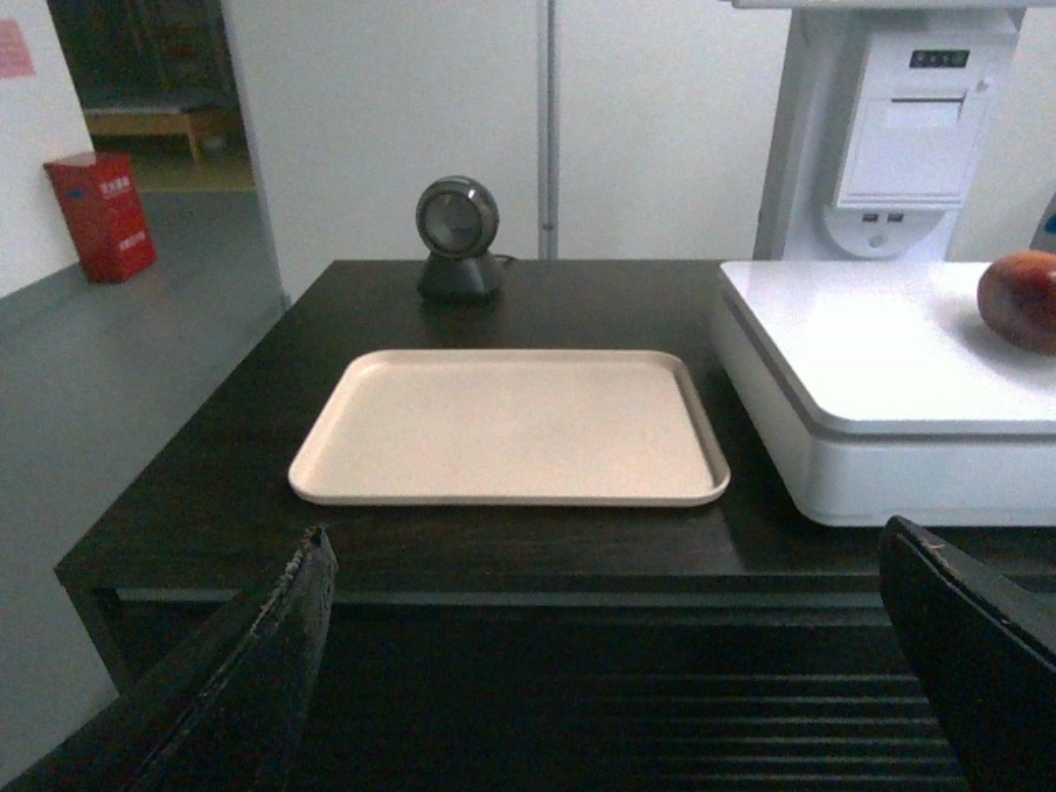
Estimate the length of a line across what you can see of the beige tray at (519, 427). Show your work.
True span ≈ 30.3 cm
Opposite edges: (314, 426), (710, 428)
Span in pixels = √((710 - 314)² + (428 - 426)²) = 396 px
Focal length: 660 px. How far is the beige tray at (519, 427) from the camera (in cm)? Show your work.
Distance = focal length · true span / span in pixels = 660 · 30.3 / 396 = 50.5 cm
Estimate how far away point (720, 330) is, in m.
0.581
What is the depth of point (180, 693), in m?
0.068
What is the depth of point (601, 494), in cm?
44.5
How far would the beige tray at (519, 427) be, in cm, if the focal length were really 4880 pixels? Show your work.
Distance = focal length · true span / span in pixels = 4880 · 30.3 / 396 = 373.4 cm
